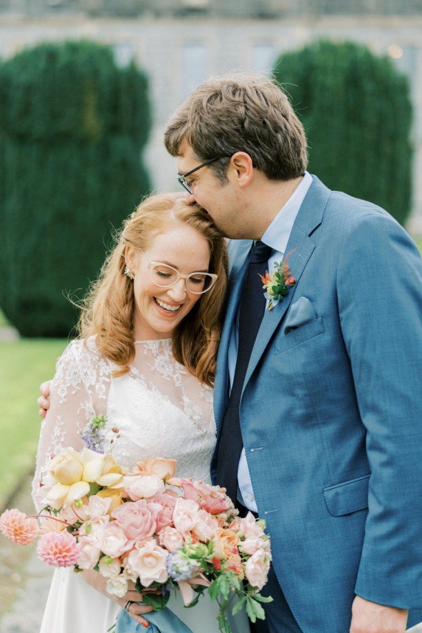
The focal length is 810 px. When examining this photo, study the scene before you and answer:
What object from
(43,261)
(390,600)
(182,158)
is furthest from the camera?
(43,261)

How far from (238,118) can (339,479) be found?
1088mm

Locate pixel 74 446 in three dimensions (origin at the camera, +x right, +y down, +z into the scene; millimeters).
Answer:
(-431, 412, 2565)

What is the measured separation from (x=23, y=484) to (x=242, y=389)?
5224 mm

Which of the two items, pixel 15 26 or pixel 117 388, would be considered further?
pixel 15 26

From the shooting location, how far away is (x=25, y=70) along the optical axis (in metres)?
14.8

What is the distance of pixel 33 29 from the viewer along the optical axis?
34879mm

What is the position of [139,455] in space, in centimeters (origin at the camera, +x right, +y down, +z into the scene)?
(-24, 46, 267)

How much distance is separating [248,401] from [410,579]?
65 centimetres

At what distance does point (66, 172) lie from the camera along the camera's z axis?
1495 cm

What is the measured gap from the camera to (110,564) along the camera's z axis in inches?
81.4

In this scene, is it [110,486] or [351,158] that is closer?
[110,486]

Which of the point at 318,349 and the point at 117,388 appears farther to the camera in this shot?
the point at 117,388

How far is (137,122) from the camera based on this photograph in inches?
597

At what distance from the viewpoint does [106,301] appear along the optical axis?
288 centimetres

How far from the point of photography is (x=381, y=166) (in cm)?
1488

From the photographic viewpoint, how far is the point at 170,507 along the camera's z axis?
2190mm

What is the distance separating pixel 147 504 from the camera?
7.08 ft

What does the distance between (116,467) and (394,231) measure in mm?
993

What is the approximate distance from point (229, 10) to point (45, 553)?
34799mm

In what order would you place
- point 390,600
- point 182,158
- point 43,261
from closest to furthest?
point 390,600, point 182,158, point 43,261

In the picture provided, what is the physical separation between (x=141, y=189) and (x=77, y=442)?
42.3 feet

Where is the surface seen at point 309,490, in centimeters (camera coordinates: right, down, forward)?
(28, 49, 227)
